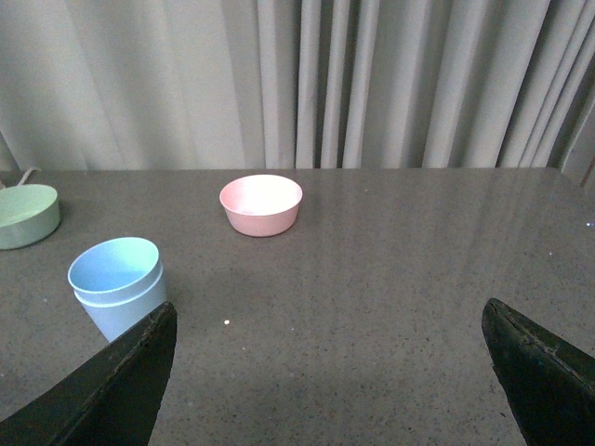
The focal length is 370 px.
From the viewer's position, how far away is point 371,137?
27.61 inches

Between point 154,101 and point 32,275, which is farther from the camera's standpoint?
point 154,101

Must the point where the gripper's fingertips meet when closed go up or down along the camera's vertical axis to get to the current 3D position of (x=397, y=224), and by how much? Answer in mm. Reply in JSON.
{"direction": "up", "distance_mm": 27}

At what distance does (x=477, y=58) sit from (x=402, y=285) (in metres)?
0.420

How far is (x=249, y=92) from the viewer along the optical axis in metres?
0.647

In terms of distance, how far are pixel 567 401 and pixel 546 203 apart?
64.9cm

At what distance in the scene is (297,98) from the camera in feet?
2.147

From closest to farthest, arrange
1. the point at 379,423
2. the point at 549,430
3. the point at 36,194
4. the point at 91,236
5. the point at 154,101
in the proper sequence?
the point at 549,430, the point at 379,423, the point at 91,236, the point at 36,194, the point at 154,101

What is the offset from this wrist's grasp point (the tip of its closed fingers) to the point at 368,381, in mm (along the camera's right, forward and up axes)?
(56, 234, -117)

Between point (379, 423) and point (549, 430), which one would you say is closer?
point (549, 430)

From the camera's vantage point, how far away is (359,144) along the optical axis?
0.692 metres

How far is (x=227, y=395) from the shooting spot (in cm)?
32.4

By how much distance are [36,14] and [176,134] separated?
269 millimetres

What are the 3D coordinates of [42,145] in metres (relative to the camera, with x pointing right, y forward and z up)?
(-0.498, 0.714, 0.160)

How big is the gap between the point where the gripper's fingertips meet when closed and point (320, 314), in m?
0.311

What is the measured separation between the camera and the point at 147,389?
0.271 ft

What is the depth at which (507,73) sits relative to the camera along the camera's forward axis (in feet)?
1.967

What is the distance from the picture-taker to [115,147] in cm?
70.6

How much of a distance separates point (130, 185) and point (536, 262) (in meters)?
0.656

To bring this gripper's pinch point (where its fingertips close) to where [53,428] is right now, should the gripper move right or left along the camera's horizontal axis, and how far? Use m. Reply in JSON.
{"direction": "left", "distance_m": 0.047}

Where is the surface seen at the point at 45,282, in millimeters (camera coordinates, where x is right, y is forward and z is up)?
(-310, 450, -67)

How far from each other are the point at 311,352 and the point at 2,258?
1.429 ft

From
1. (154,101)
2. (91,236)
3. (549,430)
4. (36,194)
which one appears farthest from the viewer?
(154,101)

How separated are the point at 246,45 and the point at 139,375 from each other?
621mm

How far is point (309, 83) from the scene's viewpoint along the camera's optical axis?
2.045ft

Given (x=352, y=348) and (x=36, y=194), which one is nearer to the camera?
(x=352, y=348)

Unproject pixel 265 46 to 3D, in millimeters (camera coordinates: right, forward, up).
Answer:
(-52, 592, 290)
